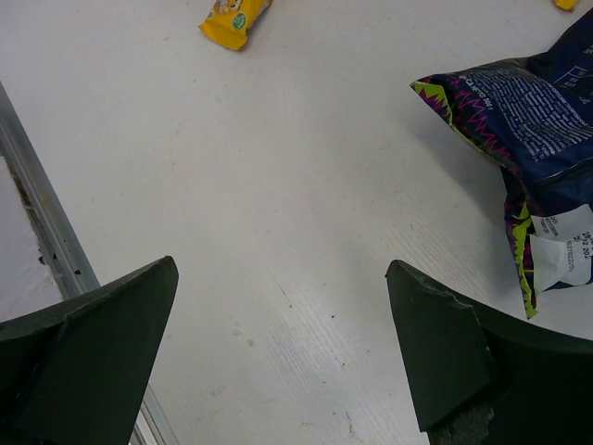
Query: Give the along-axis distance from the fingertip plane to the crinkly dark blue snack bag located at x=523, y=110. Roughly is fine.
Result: 107 mm more.
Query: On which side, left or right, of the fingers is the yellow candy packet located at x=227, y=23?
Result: Left, as far as I can tell.
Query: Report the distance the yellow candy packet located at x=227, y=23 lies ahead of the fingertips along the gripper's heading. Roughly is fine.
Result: Estimated 296 mm.
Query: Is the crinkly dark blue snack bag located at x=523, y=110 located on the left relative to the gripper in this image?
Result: No.
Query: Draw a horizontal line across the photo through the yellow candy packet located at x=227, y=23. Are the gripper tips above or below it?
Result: The gripper tips appear below the yellow candy packet located at x=227, y=23 in the photo.
